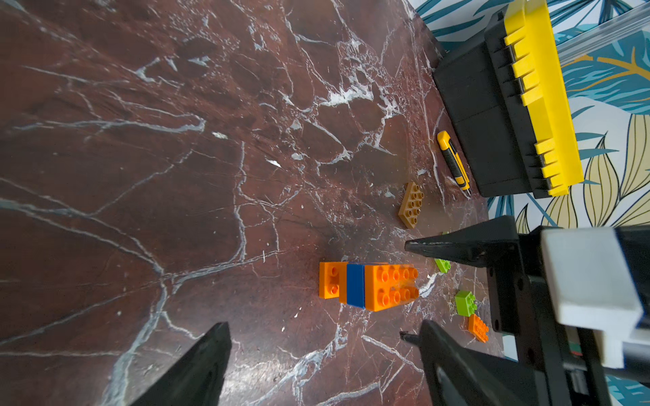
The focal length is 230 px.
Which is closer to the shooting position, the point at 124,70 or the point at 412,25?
the point at 124,70

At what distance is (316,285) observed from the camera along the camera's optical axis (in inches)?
8.76

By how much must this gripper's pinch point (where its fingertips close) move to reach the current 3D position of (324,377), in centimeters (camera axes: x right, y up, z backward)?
(0.0, -10.4, -11.9)

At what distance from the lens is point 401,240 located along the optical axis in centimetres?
32.9

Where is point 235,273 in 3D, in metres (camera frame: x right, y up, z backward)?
(-0.068, -0.051, -0.176)

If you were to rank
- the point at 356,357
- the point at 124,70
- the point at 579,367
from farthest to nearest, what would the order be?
the point at 356,357 > the point at 124,70 > the point at 579,367

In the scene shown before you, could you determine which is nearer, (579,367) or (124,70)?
(579,367)

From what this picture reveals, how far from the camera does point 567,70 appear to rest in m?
0.547

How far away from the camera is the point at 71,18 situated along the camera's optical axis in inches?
5.34

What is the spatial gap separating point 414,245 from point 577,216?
62.8 cm

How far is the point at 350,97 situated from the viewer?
29.8cm

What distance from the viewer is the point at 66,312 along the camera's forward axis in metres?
0.119

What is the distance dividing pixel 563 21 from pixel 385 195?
600 millimetres

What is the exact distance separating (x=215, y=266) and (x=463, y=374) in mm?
158

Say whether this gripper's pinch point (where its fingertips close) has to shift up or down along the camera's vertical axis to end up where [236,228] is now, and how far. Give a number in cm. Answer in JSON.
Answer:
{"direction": "up", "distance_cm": 3.1}

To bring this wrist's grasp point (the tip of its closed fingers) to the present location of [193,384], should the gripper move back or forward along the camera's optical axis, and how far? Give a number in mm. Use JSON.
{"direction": "back", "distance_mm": 26}

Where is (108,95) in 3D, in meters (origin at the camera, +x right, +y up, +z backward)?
(-0.135, 0.063, -0.142)

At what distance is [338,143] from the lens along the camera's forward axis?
0.271 metres

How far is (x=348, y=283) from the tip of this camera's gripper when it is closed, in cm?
10.6

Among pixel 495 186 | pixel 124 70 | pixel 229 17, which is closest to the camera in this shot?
pixel 124 70

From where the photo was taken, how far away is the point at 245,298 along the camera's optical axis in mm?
178

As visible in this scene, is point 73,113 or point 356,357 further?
point 356,357

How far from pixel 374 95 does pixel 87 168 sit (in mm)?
323

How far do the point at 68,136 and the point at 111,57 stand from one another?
5.6cm

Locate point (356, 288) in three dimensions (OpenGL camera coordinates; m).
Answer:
(0.027, -0.066, -0.189)

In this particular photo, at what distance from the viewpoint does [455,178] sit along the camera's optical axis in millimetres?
487

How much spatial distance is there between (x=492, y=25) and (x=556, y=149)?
0.250 m
